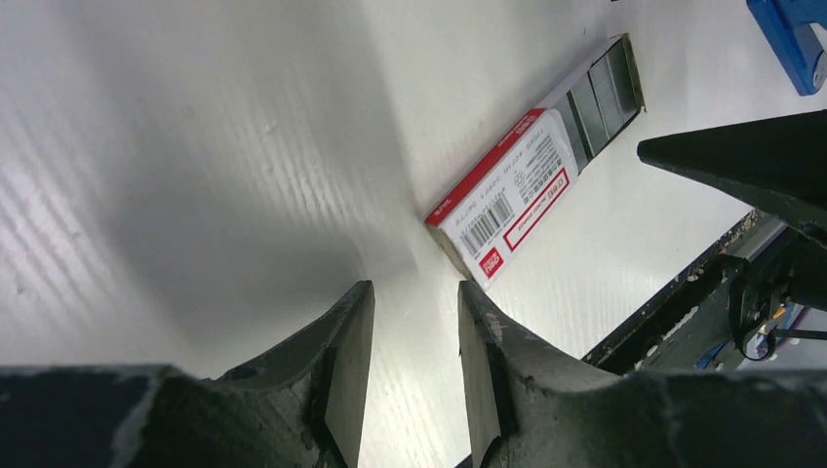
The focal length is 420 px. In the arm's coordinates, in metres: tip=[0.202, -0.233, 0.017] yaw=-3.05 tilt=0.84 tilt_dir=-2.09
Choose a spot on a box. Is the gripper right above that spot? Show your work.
Box: pixel (518, 182)
Spot straight below the gripper: (397, 278)
Error right in the picture ≈ 0.049 m
Error up in the picture ≈ 0.034 m
Picture right, in the arm's axes = (cos(yaw), sin(yaw)) = (cos(-3.05), sin(-3.05)) = (-0.996, -0.091)
Picture up, in the arm's axes = (-sin(yaw), cos(yaw)) = (0.091, -0.996)
Move = error right × picture right + error up × picture up = 0.049 × (-0.996, -0.091) + 0.034 × (0.091, -0.996) = (-0.046, -0.038) m
Goal = tip + move = (0.202, -0.233) + (-0.046, -0.038) = (0.156, -0.271) m
Distance to move = √((-0.046)² + (-0.038)²) = 0.060 m
Lined up (within 0.02 m)? 0.060 ≥ 0.02, so no
